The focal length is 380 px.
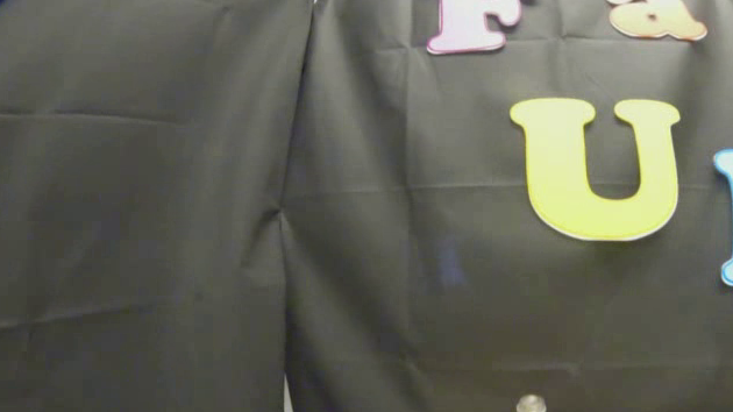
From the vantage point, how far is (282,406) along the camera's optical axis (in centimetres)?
79.6

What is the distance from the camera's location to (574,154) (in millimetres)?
630

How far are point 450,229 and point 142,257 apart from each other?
0.625m

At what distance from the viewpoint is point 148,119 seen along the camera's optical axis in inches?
26.76

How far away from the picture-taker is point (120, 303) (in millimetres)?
577

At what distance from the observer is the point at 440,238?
737mm

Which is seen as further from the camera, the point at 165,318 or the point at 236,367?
the point at 236,367

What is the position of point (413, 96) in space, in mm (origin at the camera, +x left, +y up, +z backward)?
(-102, 302, -855)

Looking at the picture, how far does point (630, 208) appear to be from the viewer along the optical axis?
0.555m

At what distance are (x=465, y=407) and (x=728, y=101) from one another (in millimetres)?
973

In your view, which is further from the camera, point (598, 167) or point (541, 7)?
point (541, 7)

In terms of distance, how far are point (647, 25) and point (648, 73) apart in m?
0.190

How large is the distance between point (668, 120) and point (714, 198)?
20.1 cm

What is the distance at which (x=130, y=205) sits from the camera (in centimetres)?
63.4

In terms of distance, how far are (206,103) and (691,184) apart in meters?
1.047

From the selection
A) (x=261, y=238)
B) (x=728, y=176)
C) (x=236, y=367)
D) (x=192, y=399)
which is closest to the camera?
(x=728, y=176)

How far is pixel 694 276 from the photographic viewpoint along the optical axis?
0.476 m

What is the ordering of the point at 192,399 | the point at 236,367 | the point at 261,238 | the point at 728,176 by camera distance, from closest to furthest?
the point at 728,176 < the point at 192,399 < the point at 236,367 < the point at 261,238

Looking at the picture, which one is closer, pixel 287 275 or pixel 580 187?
pixel 580 187

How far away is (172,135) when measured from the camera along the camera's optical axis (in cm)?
72.7

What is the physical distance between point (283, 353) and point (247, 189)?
0.460 meters

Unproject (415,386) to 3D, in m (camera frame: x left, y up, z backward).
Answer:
(-0.097, -0.449, -0.720)

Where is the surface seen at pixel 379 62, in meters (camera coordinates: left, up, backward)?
(-0.019, 0.437, -0.927)
